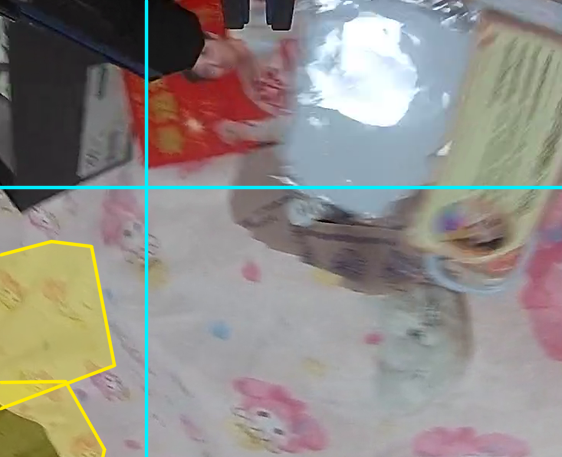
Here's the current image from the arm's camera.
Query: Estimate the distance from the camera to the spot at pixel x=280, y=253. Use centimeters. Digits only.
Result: 30.8
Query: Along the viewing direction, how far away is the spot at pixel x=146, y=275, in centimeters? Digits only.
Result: 40.0
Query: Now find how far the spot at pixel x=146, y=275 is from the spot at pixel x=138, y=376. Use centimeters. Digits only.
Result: 26.6
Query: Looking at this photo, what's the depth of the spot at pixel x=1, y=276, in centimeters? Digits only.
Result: 71.9
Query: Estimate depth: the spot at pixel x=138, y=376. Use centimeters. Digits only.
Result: 59.8
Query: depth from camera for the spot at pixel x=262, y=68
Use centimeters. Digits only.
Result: 21.9
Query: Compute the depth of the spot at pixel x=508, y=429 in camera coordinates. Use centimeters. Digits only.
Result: 23.6
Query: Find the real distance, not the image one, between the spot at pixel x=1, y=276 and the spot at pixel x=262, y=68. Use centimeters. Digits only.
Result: 71.2
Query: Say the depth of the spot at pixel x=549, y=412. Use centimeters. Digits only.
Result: 21.3
